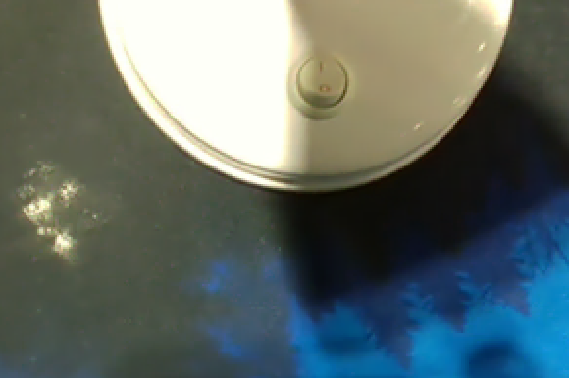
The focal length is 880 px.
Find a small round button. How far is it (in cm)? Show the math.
Location: (320, 73)
Opposite edges: (297, 83), (348, 83)
Size in pixels = 348 - 297 = 51 px
Physical size: about 1.7 cm
Distance from the camera = focal length * physical size / size in pixels = 880 * 1.7 / 51 = 29.3 cm
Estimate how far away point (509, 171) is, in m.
0.327
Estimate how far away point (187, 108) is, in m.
0.291
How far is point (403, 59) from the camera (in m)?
0.296
